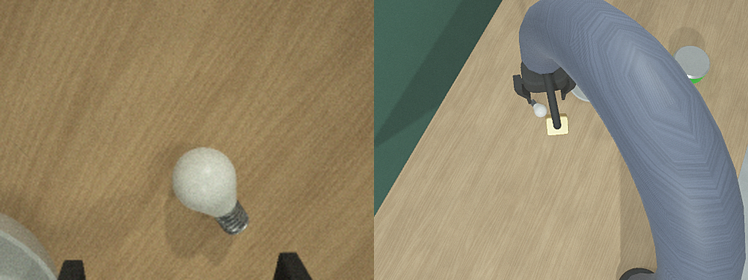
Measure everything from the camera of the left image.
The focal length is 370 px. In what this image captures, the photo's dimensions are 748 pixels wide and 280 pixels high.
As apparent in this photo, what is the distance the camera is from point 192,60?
0.15 meters

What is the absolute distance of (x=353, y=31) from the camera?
0.15 meters

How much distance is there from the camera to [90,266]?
195mm

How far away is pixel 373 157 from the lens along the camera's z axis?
183 mm

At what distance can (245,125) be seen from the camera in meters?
0.17

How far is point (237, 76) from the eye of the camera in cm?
15.9
